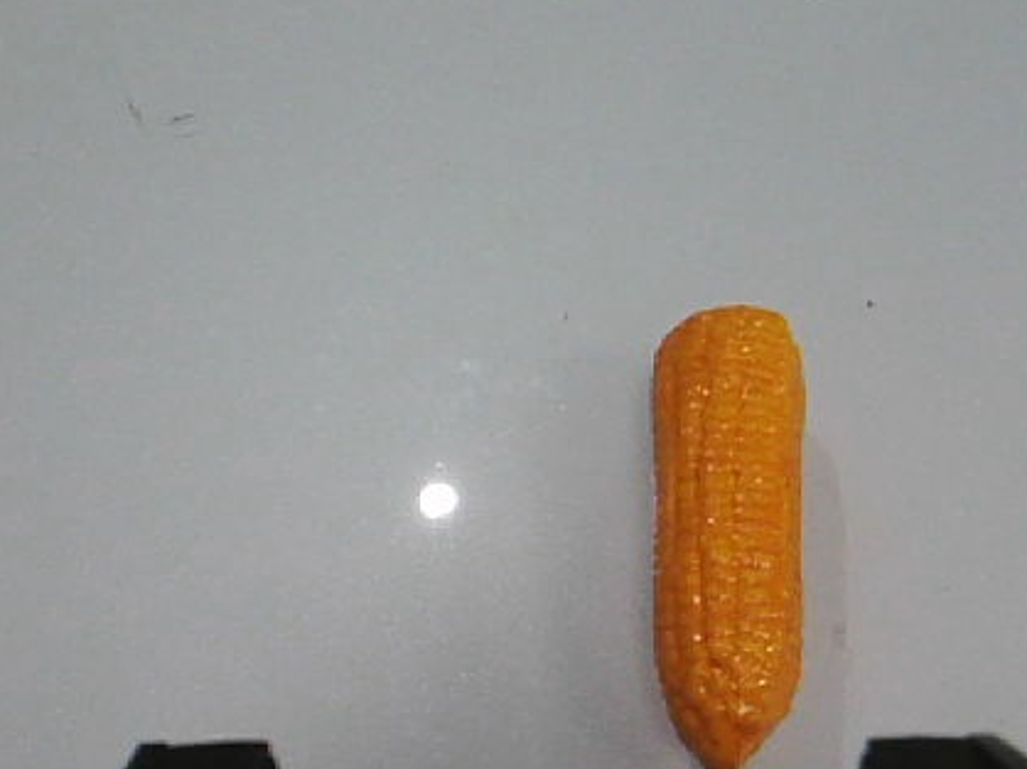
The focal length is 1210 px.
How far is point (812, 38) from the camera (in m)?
0.463
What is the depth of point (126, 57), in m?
0.505
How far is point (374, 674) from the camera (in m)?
0.350
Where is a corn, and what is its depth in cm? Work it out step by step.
Pixel: (730, 382)
Opposite edges: (657, 539), (799, 539)
Size in pixels = 799 - 657 = 142 px
True size ≈ 3.7 cm
Depth = focal length · true size / size in pixels = 1210 · 3.7 / 142 = 31.5 cm
